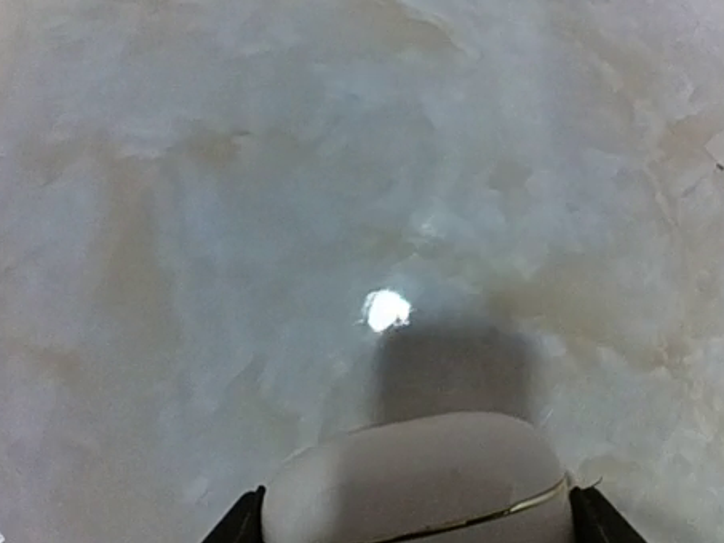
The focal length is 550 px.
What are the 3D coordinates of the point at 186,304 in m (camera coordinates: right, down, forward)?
(-0.044, 0.008, 0.131)

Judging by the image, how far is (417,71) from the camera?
13.5 centimetres

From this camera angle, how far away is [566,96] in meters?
0.130

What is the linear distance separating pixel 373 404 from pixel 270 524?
4.7cm

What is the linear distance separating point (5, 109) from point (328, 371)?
0.444 ft

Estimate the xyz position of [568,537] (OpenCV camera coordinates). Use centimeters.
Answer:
(3.2, 4.4, 7.7)

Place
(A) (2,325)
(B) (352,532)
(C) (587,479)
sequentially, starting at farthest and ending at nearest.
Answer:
(A) (2,325)
(C) (587,479)
(B) (352,532)

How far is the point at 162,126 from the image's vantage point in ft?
0.460

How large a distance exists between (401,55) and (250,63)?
42 mm

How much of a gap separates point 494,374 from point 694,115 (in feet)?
0.294

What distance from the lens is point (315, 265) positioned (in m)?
0.130

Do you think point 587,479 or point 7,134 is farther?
point 7,134

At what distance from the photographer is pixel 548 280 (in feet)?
0.404

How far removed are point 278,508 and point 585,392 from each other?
2.99 inches

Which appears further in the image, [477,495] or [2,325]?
[2,325]

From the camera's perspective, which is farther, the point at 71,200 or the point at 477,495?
the point at 71,200

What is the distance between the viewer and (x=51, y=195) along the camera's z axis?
0.141 meters

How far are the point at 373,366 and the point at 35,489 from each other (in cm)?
10.4

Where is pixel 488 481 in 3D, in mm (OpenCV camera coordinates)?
(18, 32, 77)

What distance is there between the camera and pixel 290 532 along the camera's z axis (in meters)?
0.076

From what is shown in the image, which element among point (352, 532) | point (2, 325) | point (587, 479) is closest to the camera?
point (352, 532)

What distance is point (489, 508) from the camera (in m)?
0.074

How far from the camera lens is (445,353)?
0.123 m
